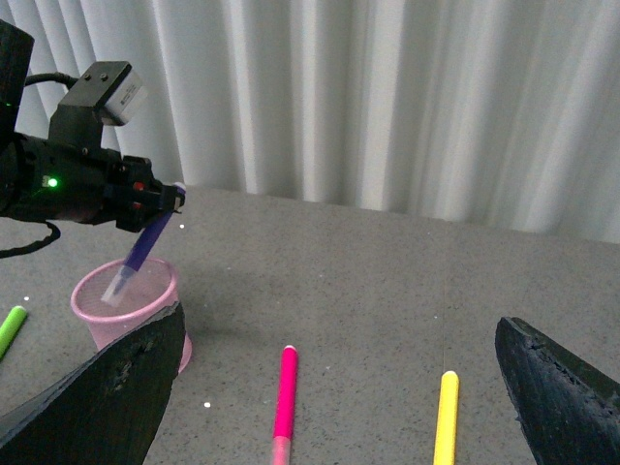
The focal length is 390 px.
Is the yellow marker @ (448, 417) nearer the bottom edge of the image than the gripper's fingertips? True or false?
true
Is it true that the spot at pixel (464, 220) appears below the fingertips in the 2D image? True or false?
false
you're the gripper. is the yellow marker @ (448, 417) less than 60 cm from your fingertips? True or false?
true
